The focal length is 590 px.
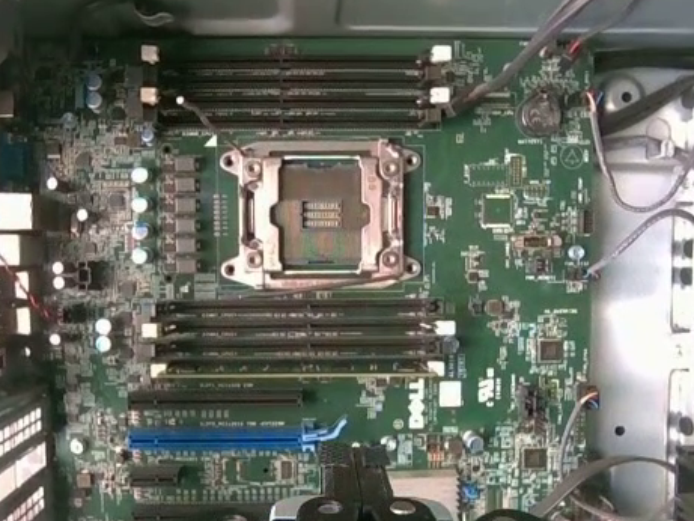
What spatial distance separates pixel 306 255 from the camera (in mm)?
310

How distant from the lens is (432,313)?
31.1cm

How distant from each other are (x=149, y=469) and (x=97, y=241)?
12.4 centimetres

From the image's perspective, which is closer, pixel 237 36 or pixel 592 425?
pixel 237 36

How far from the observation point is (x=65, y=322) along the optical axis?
0.959 ft

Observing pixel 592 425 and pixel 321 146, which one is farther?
pixel 592 425

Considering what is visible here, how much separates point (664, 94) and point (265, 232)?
23.5 centimetres

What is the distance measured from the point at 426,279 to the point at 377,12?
13.5cm

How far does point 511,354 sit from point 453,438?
55 millimetres

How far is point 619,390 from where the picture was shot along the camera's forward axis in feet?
1.12

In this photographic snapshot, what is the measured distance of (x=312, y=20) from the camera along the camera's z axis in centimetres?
29.6

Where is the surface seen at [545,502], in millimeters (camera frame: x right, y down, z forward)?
(106, 129, 315)

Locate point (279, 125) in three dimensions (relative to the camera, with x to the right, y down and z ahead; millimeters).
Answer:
(-35, -70, 309)

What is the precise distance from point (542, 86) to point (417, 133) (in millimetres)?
69

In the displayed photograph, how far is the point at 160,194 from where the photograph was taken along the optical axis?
1.007 ft

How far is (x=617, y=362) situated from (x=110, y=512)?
0.29 m

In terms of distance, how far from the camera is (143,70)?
0.963 feet

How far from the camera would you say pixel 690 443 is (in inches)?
13.17

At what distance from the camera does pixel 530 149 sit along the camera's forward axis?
1.049 ft

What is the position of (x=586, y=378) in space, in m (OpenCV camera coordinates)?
(0.129, 0.064, 0.323)
